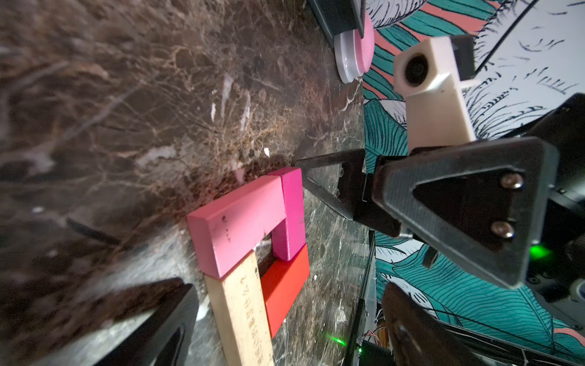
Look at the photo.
Q: Where does the pink block at x=232, y=223 sit, left or right, with respect to the gripper?
A: left
Q: Up or down from the gripper's aim in the wrist cam: how far to the pink block at x=232, y=223, in cm?
A: up 2.5 cm
Q: In the approach direction, what's the distance between the fingertips and the orange block at x=285, y=277, in cm?
A: approx. 3.6 cm
Q: How far does the camera sit from the pink block at x=232, y=223, in cm?
A: approx. 9.9 cm
